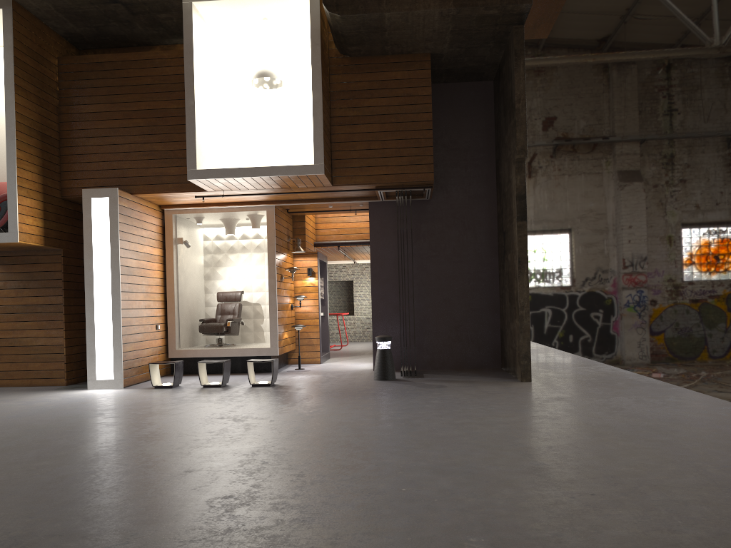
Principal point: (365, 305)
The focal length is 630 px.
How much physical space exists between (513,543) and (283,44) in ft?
31.9

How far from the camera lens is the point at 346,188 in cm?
1013

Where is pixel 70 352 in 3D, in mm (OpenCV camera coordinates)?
(-4860, 778, 10411)

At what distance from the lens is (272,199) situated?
10995mm

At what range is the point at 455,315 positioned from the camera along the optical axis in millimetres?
11199

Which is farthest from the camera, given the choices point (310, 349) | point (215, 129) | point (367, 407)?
point (310, 349)

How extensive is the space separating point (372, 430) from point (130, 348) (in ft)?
18.3

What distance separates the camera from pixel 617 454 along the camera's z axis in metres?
4.74

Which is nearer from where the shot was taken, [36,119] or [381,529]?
[381,529]

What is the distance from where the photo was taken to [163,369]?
443 inches

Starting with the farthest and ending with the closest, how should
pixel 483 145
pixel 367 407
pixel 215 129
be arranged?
pixel 483 145
pixel 215 129
pixel 367 407

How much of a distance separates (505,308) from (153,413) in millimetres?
5843

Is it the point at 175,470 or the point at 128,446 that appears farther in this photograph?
the point at 128,446

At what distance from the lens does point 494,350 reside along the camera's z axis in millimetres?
11149

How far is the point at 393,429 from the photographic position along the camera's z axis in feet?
19.4

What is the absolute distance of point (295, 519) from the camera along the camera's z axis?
3.47 m

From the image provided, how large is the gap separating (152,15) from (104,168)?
249cm

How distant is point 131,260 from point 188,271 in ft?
6.90

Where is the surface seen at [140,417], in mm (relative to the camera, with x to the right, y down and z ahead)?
(-2492, 1238, 7019)

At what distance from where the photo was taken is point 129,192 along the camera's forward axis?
10178 millimetres

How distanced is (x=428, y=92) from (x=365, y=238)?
16.1ft

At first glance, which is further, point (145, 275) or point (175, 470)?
point (145, 275)

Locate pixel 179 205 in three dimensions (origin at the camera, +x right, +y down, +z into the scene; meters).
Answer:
(-3.31, -1.79, 11.25)
